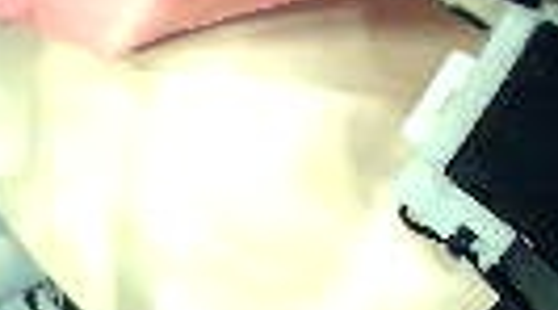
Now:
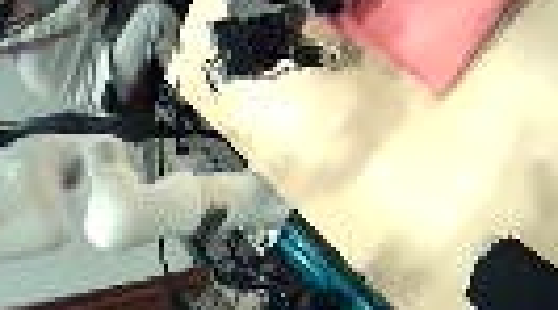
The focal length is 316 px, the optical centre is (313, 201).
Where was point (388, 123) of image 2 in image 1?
[62, 152]
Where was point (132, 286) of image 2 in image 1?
out of view
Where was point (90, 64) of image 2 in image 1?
out of view
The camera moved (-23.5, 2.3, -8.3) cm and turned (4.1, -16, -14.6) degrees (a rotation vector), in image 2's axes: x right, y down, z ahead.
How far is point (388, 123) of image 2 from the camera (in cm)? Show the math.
Match in image 1: (62, 152)
Lens distortion: too large to triangulate
Depth by eye ~ 38.4 cm
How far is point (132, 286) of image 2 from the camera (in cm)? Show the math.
Match in image 1: out of view, so can't triangulate
Depth by eye ~ 156.3 cm
